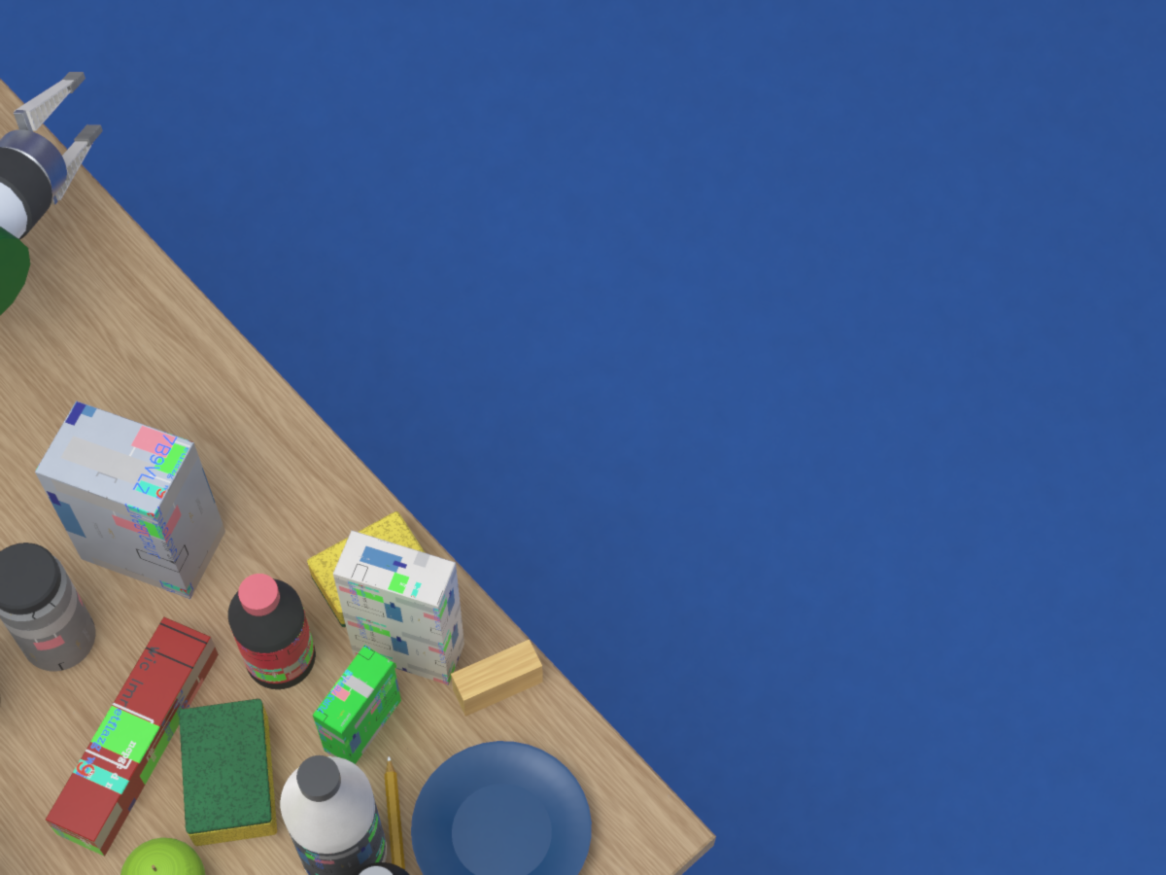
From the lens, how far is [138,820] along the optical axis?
1501 millimetres

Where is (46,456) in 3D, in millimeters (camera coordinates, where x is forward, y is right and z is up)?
(1466, -418, -15)

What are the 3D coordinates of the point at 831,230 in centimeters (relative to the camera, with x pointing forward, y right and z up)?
(275.3, 36.3, 30.2)

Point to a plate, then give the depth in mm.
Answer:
(501, 815), 1503 mm

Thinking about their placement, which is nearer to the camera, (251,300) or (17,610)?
(17,610)

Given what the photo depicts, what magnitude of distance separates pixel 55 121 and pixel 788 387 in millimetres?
1168

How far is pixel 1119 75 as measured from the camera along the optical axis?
289.7 cm

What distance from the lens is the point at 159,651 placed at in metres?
1.524

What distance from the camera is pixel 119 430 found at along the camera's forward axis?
1.478 metres

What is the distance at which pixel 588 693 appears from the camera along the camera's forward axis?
2.412 meters

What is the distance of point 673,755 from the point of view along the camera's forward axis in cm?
237.5

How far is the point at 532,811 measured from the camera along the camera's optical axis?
1.505 meters

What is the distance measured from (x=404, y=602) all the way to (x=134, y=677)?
0.825 ft

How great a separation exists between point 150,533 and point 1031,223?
65.80 inches

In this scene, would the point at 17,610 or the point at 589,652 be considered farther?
the point at 589,652

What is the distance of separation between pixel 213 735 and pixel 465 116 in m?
1.533

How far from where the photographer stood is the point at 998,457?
2.582 m

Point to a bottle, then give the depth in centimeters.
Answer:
[332, 817], 134.2 centimeters
